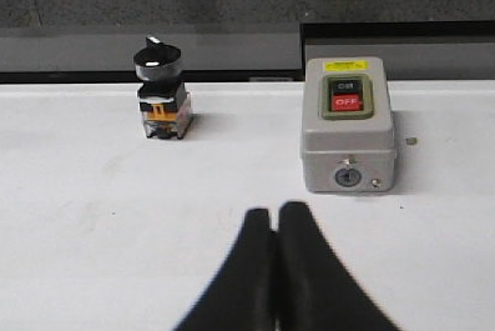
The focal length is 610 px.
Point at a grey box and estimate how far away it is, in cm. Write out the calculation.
Position in the image: (348, 125)
Edge pixels: (302, 124), (394, 124)
Size in the image = 394 - 302 = 92 px
Physical size ~ 5.6 cm
Distance from the camera = focal length * physical size / size in the image = 610 * 5.6 / 92 = 37.1 cm
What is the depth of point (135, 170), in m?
0.43
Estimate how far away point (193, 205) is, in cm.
39.6
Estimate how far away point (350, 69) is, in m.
0.43
